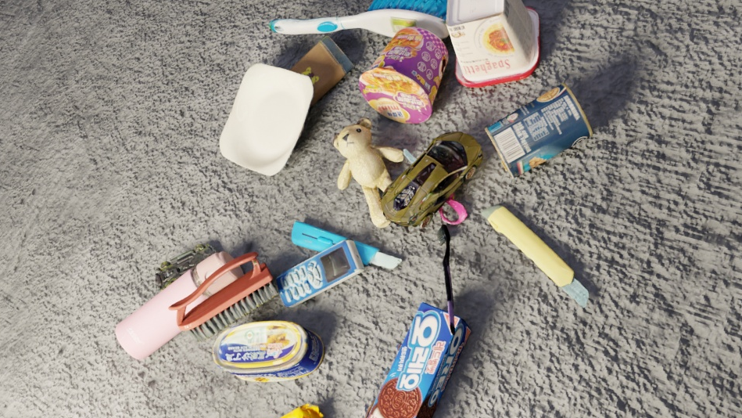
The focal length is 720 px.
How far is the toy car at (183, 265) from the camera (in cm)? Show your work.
Edges: (155, 281), (209, 243)
Physical size across the line of sight ~ 10.0 cm
Apparent size = sqrt((209 - 155)**2 + (281 - 243)**2) = 66 px
Depth = focal length * physical size / apparent size = 720 * 10.0 / 66 = 109.1 cm
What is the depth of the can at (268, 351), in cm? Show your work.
Edges: (212, 350), (324, 350)
Physical size across the line of sight ~ 15.0 cm
Apparent size = 324 - 212 = 112 px
Depth = focal length * physical size / apparent size = 720 * 15.0 / 112 = 96.4 cm
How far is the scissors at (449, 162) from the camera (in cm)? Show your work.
Edges: (451, 140), (406, 203)
Physical size across the line of sight ~ 10.2 cm
Apparent size = sqrt((451 - 406)**2 + (203 - 140)**2) = 77 px
Depth = focal length * physical size / apparent size = 720 * 10.2 / 77 = 95.4 cm
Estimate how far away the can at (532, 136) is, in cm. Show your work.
Edges: (497, 153), (580, 105)
Physical size across the line of sight ~ 12.0 cm
Apparent size = sqrt((580 - 497)**2 + (153 - 105)**2) = 96 px
Depth = focal length * physical size / apparent size = 720 * 12.0 / 96 = 90.0 cm
